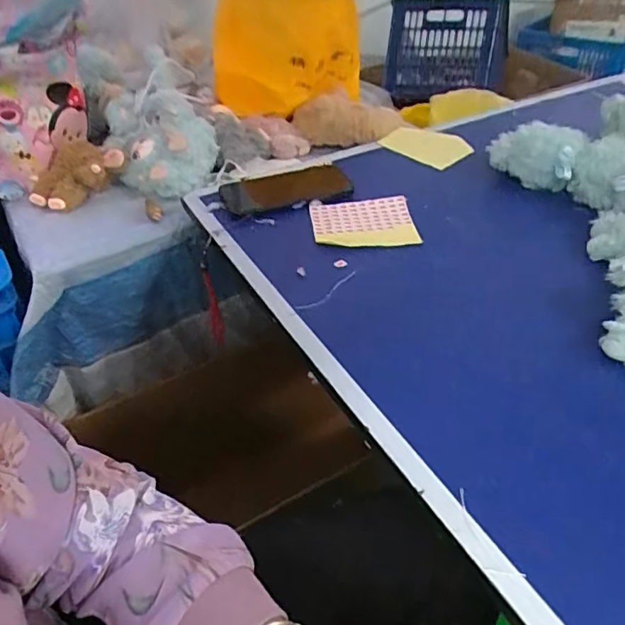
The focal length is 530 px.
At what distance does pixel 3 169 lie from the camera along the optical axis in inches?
28.60

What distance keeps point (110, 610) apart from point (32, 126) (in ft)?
2.052

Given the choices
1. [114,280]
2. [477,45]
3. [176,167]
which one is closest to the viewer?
[114,280]

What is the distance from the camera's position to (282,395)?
860mm

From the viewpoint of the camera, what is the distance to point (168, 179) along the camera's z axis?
71.0 cm

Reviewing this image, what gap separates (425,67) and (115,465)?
4.967 feet

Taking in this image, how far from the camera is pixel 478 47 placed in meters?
1.436

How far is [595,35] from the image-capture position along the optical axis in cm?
180.6

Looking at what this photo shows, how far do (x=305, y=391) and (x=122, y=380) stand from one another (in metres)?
0.278

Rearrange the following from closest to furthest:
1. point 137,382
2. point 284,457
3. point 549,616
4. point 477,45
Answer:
point 549,616
point 137,382
point 284,457
point 477,45

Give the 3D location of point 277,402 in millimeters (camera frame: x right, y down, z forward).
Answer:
(-57, 145, 865)

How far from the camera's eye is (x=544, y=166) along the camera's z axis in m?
0.663

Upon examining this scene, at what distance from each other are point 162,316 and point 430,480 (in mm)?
467

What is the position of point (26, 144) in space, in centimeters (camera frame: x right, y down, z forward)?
(-38.4, -22.6, 71.7)

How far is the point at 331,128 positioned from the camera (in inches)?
31.47

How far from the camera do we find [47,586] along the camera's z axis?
319 mm

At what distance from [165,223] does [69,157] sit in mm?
176

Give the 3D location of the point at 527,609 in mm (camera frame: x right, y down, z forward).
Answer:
(128, 177, 318)

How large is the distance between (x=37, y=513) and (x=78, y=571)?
60 millimetres

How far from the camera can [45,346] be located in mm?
694

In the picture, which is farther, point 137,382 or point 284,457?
point 284,457

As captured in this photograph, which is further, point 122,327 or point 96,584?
point 122,327

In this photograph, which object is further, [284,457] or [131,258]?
[284,457]
